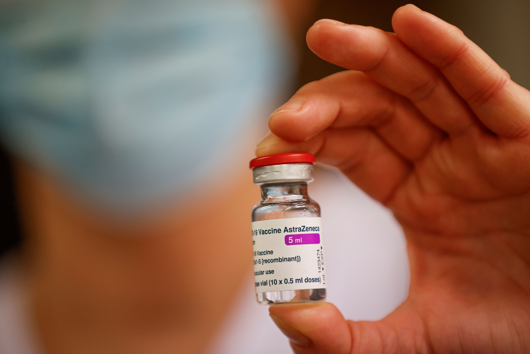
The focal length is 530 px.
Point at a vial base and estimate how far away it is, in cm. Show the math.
Position in the image: (292, 296)
Edges: (256, 298), (325, 294)
Apparent span = √((325 − 256)² + (298 − 294)²) = 69 px
Real span ≈ 2.3 cm
Depth = focal length × real span ÷ apparent span = 530 × 2.3 ÷ 69 = 17.7 cm
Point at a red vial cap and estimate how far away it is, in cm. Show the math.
Position in the image: (282, 159)
Edges: (250, 162), (314, 156)
Apparent span = √((314 − 250)² + (162 − 156)²) = 64 px
Real span ≈ 2.1 cm
Depth = focal length × real span ÷ apparent span = 530 × 2.1 ÷ 64 = 17.4 cm
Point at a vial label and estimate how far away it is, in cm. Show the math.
Position in the image: (288, 254)
Edges: (286, 219), (290, 289)
Apparent span = √((290 − 286)² + (289 − 219)²) = 70 px
Real span ≈ 2.3 cm
Depth = focal length × real span ÷ apparent span = 530 × 2.3 ÷ 70 = 17.4 cm
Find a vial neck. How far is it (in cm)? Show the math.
Position in the image: (284, 189)
Edges: (261, 190), (307, 189)
Apparent span = √((307 − 261)² + (190 − 189)²) = 46 px
Real span ≈ 1.6 cm
Depth = focal length × real span ÷ apparent span = 530 × 1.6 ÷ 46 = 18.4 cm
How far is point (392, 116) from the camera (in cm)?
19.9
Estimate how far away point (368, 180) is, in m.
0.21
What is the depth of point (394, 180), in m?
0.21
